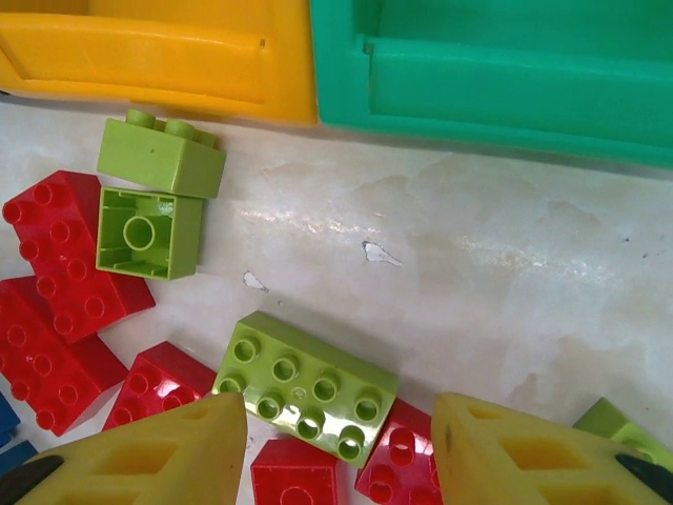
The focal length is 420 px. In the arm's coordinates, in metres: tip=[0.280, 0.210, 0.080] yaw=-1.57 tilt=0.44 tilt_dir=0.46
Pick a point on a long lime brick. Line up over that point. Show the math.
Long lime brick: pixel (305, 384)
Going straight down, the gripper lands at: (375, 336)
Error right in the image ≈ -0.023 m
Error up in the image ≈ -0.014 m
Image right, in the arm's axes = (cos(yaw), sin(yaw)) = (cos(-1.57), sin(-1.57)) = (0.001, -1.000)
Image up, in the arm's axes = (-sin(yaw), cos(yaw)) = (1.000, 0.001)
Move = error right × image right + error up × image up = -0.023 × (0.001, -1.000) + (-0.014) × (1.000, 0.001) = (-0.014, 0.023) m
Target = tip + move = (0.280, 0.210) + (-0.014, 0.023) = (0.266, 0.233) m
Distance to move = √((-0.014)² + 0.023²) = 0.027 m
Already lined up (within 0.02 m)? 0.027 ≥ 0.02, so no
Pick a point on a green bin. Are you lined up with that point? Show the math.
Green bin: pixel (505, 63)
Going straight down, the gripper lands at: (375, 336)
Error right in the image ≈ 0.039 m
Error up in the image ≈ 0.084 m
Image right, in the arm's axes = (cos(yaw), sin(yaw)) = (cos(-1.57), sin(-1.57)) = (0.001, -1.000)
Image up, in the arm's axes = (-sin(yaw), cos(yaw)) = (1.000, 0.001)
Move = error right × image right + error up × image up = 0.039 × (0.001, -1.000) + 0.084 × (1.000, 0.001) = (0.084, -0.039) m
Target = tip + move = (0.280, 0.210) + (0.084, -0.039) = (0.364, 0.171) m
Distance to move = √(0.084² + (-0.039)²) = 0.093 m
Lined up (within 0.02 m)? 0.093 ≥ 0.02, so no
